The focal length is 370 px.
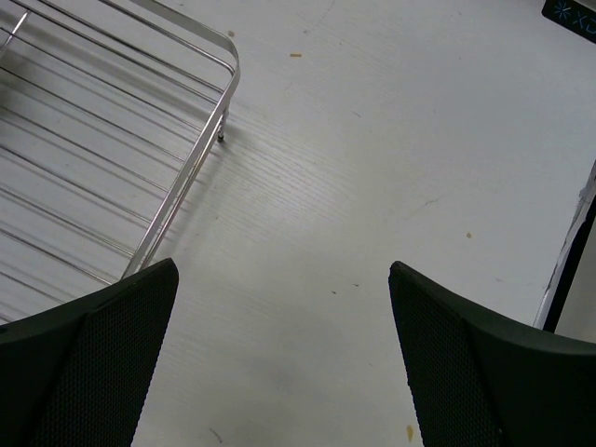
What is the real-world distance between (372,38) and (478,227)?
21.7 cm

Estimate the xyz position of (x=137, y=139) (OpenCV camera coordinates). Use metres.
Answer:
(-0.150, -0.084, 0.338)

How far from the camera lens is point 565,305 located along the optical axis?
0.364 m

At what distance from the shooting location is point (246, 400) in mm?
322

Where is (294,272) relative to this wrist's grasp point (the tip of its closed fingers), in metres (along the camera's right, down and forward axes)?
(0.003, 0.023, 0.188)

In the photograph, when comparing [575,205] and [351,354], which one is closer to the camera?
[351,354]

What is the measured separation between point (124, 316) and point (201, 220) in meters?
0.237

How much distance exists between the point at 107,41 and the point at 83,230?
0.181 m

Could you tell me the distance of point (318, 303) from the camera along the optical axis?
33.6 centimetres

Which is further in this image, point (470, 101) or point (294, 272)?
point (470, 101)

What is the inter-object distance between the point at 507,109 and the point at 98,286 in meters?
0.432

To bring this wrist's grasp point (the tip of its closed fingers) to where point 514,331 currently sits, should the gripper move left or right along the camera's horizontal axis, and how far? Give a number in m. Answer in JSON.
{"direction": "right", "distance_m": 0.054}

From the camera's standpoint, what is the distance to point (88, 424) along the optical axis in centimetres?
8.7

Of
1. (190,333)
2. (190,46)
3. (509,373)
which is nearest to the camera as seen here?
(509,373)

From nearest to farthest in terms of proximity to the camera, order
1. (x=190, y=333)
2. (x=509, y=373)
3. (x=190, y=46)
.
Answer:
(x=509, y=373) → (x=190, y=333) → (x=190, y=46)

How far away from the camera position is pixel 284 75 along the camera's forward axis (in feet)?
1.164

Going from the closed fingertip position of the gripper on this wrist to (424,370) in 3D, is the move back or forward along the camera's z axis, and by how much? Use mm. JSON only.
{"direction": "back", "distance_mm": 40}

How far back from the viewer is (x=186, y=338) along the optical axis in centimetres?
32.4

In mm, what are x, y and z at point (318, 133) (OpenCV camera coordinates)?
(19, -92, 352)

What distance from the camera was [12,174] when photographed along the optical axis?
1.067 ft

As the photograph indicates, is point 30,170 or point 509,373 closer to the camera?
point 509,373

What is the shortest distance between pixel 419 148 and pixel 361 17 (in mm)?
147

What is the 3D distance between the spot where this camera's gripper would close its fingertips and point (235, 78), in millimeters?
148

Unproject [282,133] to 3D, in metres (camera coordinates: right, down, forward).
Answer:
(-0.015, -0.091, 0.349)

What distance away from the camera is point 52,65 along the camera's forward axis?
337 millimetres

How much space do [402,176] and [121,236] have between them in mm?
269

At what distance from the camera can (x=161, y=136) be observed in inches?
13.37
